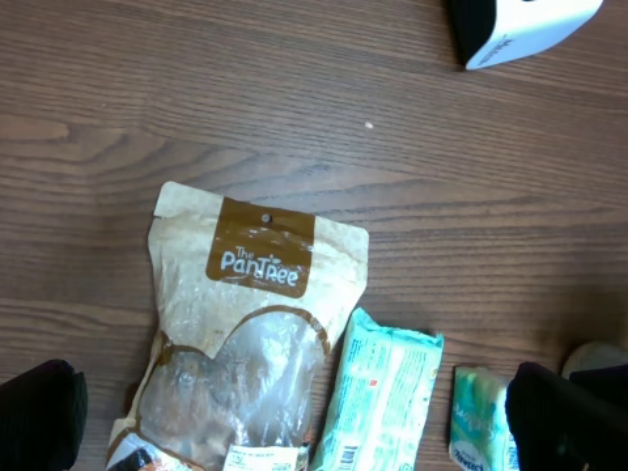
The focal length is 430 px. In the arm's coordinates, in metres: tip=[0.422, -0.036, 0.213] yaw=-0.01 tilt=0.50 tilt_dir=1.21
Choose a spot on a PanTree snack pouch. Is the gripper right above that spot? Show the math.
PanTree snack pouch: at (262, 267)
Where the gripper would land: (228, 290)
Gap right in the image ≈ 0.023 m
Gap up in the image ≈ 0.015 m
Image right, in the arm's axes = (cos(yaw), sin(yaw)) = (cos(-0.01), sin(-0.01)) = (1.000, -0.010)
Image up, in the arm's axes = (-sin(yaw), cos(yaw)) = (0.010, 1.000)
Move = gap right × image right + gap up × image up = 0.023 × (1.000, -0.010) + 0.015 × (0.010, 1.000) = (0.023, 0.015) m
Goal = tip + move = (0.422, -0.036) + (0.023, 0.015) = (0.445, -0.021) m
Distance to move = √(0.023² + 0.015²) = 0.027 m
Lined up (within 0.02 m)? 0.027 ≥ 0.02, so no
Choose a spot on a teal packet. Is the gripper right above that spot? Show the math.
Teal packet: at (390, 361)
Where the gripper would land: (228, 290)
Gap right in the image ≈ 0.117 m
Gap up in the image ≈ -0.053 m
Image right, in the arm's axes = (cos(yaw), sin(yaw)) = (cos(-0.01), sin(-0.01)) = (1.000, -0.010)
Image up, in the arm's axes = (-sin(yaw), cos(yaw)) = (0.010, 1.000)
Move = gap right × image right + gap up × image up = 0.117 × (1.000, -0.010) + (-0.053) × (0.010, 1.000) = (0.116, -0.054) m
Goal = tip + move = (0.422, -0.036) + (0.116, -0.054) = (0.538, -0.090) m
Distance to move = √(0.116² + (-0.054)²) = 0.128 m
Lined up (within 0.02 m)? 0.128 ≥ 0.02, so no
